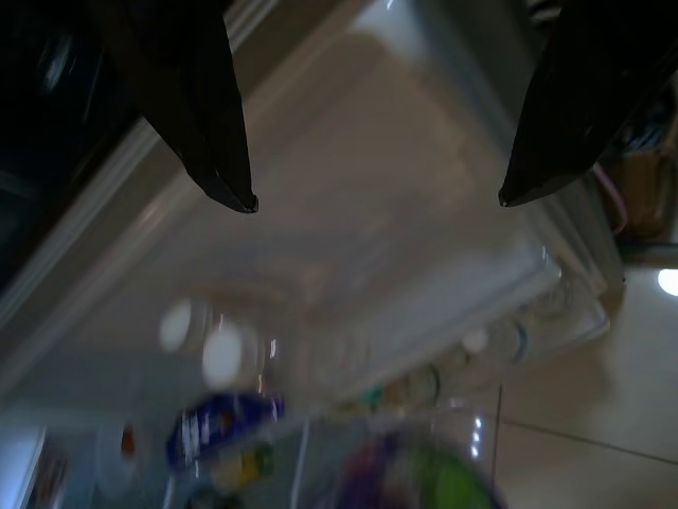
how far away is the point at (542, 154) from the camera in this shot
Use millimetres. 90 millimetres
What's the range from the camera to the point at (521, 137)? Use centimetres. 9.8 centimetres
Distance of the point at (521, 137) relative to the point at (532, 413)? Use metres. 0.765 metres
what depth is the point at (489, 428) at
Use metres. 0.760 metres
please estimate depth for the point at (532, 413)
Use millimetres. 734 millimetres
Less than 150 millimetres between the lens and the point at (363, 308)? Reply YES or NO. NO
